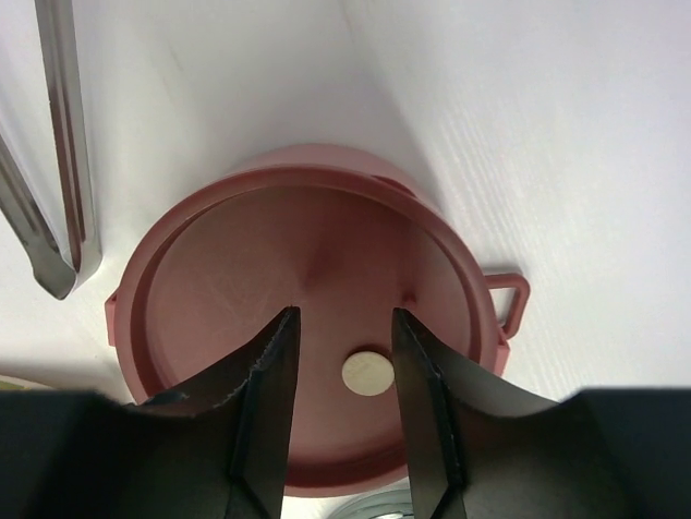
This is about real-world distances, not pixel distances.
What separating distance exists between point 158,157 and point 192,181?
0.062ft

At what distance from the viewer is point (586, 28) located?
7.22 inches

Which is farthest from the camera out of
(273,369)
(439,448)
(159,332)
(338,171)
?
(159,332)

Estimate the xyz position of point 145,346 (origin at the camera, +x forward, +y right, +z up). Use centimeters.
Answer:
(16.6, -7.8, -3.4)

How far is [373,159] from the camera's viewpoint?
20.1cm

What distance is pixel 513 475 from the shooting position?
0.165ft

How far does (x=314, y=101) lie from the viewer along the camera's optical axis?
196mm

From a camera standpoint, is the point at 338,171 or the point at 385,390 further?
the point at 385,390

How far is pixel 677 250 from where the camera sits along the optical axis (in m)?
0.219

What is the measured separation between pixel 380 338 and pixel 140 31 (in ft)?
0.550

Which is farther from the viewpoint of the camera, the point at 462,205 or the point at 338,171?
the point at 462,205

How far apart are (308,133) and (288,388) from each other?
124 millimetres

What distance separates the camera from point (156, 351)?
0.168 m

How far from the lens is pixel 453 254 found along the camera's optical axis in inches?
5.76

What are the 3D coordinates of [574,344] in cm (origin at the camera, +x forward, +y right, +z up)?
(24.1, 13.1, -4.8)

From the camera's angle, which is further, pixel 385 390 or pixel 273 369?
pixel 385 390

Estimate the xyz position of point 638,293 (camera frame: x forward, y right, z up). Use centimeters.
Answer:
(22.9, 16.0, -1.9)

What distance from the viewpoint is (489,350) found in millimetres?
164

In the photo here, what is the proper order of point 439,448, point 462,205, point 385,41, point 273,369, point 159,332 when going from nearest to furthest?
point 439,448 → point 273,369 → point 159,332 → point 385,41 → point 462,205

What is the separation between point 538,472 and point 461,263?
0.354 feet

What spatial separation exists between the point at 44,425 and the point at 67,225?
0.711ft

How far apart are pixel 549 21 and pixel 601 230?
4.08 inches

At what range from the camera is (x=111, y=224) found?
0.219m
